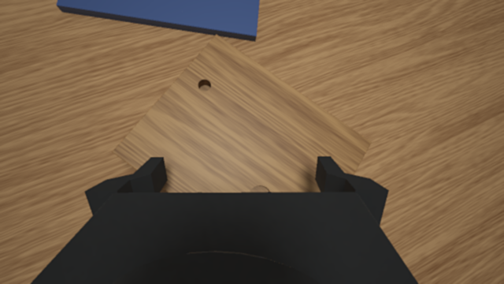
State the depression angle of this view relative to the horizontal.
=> 75°
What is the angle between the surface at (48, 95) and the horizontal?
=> 0°
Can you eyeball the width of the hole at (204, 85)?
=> 0.011 m
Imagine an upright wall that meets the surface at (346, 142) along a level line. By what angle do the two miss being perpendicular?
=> 0°
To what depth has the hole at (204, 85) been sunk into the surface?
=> 0.011 m
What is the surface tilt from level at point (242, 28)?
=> 0°
